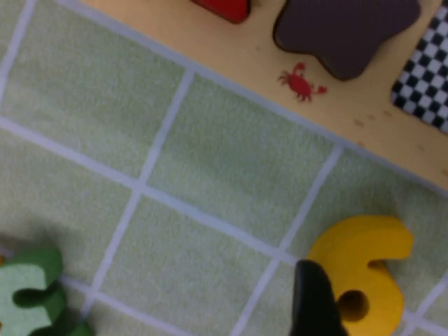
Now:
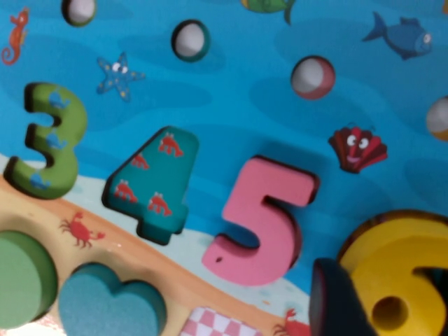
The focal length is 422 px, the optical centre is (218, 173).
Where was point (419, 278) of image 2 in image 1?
moved
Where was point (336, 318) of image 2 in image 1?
on the gripper
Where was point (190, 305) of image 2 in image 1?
out of view
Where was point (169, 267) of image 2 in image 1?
out of view
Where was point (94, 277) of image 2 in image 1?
out of view
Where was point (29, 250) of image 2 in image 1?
out of view
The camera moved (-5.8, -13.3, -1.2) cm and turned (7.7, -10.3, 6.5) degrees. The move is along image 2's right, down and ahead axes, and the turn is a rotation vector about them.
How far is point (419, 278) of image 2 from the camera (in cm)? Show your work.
Same point in image 1: it moved, so can't triangulate
Depth ≈ 12.1 cm
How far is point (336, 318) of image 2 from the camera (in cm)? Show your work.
Same point in image 1: it moves with the camera, so can't triangulate
Depth ≈ 8.3 cm
